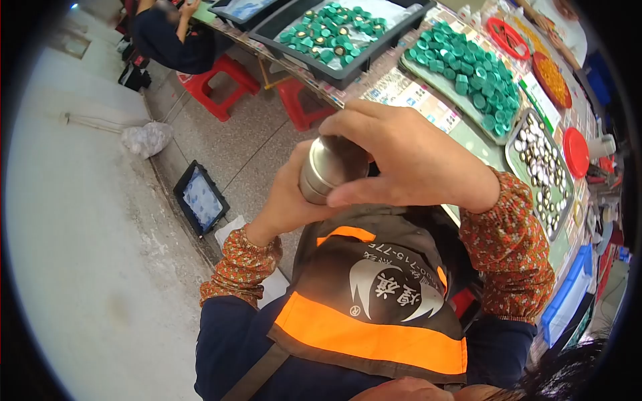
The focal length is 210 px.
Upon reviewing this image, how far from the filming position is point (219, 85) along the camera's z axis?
1.370 m

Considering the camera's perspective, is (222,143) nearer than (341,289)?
No

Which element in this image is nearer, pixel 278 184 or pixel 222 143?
pixel 278 184

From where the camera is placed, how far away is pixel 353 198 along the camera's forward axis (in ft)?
0.595

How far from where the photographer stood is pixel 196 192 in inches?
51.61

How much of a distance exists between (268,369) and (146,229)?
1.223m

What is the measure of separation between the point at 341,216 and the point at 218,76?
1.703 meters

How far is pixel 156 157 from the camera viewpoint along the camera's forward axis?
57.05 inches

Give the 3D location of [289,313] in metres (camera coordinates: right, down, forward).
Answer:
(-0.041, 0.140, 0.227)

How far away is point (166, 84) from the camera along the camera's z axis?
152.6cm

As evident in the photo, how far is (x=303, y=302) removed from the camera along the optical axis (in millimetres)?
241

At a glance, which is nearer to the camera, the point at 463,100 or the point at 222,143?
the point at 463,100

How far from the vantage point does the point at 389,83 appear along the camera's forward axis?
41.1cm

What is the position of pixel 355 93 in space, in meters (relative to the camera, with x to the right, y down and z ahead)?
(0.075, -0.248, 0.426)

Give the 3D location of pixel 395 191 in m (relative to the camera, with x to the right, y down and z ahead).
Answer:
(0.058, -0.007, 0.157)

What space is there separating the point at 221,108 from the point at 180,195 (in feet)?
2.424

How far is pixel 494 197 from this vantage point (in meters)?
0.130

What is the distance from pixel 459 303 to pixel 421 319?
0.762 m

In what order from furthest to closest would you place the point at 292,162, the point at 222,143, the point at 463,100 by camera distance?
the point at 222,143 → the point at 463,100 → the point at 292,162

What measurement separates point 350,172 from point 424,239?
335mm

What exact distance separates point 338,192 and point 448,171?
98mm

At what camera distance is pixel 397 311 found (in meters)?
0.241

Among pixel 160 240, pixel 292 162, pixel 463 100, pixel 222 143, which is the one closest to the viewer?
pixel 292 162
